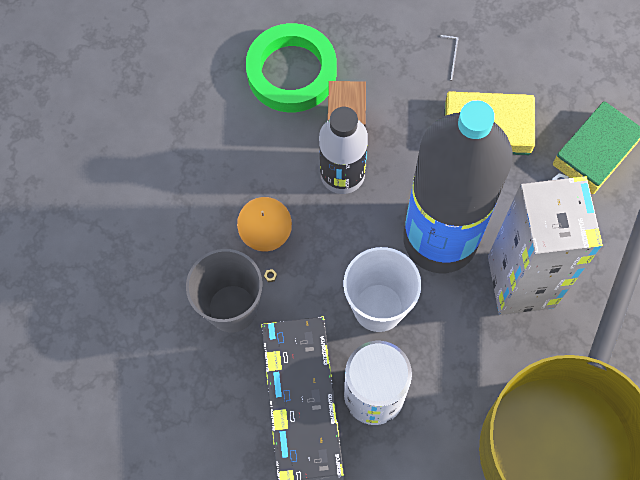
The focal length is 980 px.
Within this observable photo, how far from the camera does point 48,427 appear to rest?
1080mm

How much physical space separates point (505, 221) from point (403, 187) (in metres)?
0.18

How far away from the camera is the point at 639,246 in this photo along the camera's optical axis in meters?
1.02

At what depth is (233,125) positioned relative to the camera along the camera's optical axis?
1203 millimetres

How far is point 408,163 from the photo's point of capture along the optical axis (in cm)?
118.2

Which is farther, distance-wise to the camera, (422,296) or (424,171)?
(422,296)

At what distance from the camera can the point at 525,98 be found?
117.8 cm

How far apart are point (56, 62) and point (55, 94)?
0.04 m

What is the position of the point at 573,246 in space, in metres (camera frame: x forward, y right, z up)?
(0.917, 0.236, -0.006)

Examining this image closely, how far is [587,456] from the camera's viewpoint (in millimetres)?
1058

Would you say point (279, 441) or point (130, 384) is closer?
point (279, 441)

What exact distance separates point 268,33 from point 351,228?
270mm

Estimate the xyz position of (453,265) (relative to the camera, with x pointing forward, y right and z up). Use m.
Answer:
(1.111, 0.151, -0.029)

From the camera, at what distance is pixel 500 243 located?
1.06 m

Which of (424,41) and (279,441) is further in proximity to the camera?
(424,41)

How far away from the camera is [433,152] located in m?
0.91

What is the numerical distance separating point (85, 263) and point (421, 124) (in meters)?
0.43

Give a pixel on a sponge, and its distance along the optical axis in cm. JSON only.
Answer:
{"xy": [598, 146], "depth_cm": 115.3}
